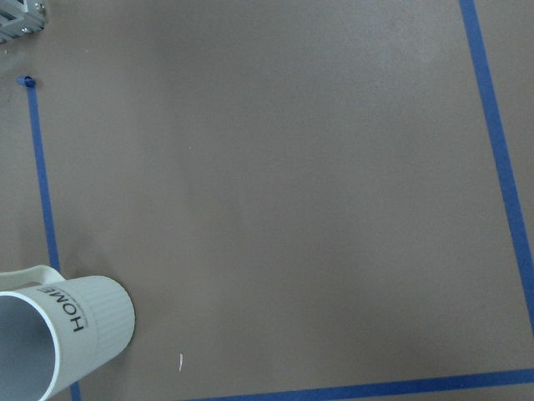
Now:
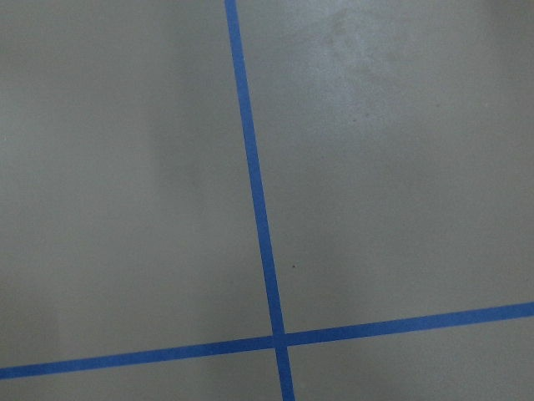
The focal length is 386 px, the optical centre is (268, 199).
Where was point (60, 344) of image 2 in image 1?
[272, 374]
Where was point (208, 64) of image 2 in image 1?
[436, 53]
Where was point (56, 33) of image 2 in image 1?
[239, 24]
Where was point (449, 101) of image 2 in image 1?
out of view
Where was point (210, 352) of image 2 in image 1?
[460, 385]
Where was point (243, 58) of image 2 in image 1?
[482, 44]
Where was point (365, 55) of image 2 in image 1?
out of view
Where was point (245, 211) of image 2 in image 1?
[496, 225]
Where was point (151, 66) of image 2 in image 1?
[362, 58]
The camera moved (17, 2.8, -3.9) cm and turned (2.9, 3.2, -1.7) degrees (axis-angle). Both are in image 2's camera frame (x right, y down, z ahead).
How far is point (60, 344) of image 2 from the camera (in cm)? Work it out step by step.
Match in image 1: (272, 374)
Lens distortion: small
With the camera's turn undone = (272, 374) rotated by (-2.9, -3.2, 1.7) degrees = (245, 398)
Parallax in x = 245 − 60 = 185 px
Pixels from centre = 245 − 268 = -23 px
Depth = (focal length × move right − pixels from centre × move ahead) / parallax = (386 × 17 − (-23) × (-3.9)) / 185 = (6562 − 89.7) / 185 = 6472.3 / 185 = 35.0 cm
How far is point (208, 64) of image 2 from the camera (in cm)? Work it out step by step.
Match in image 1: (436, 53)
Lens distortion: small
With the camera's turn undone = (436, 53) rotated by (-2.9, -3.2, 1.7) degrees = (412, 82)
Parallax in x = 412 − 208 = 204 px
Pixels from centre = 412 − 268 = 144 px
Depth = (focal length × move right − pixels from centre × move ahead) / parallax = (386 × 17 − 144 × (-3.9)) / 204 = (6562 − (-561.6)) / 204 = 7123.6 / 204 = 34.9 cm
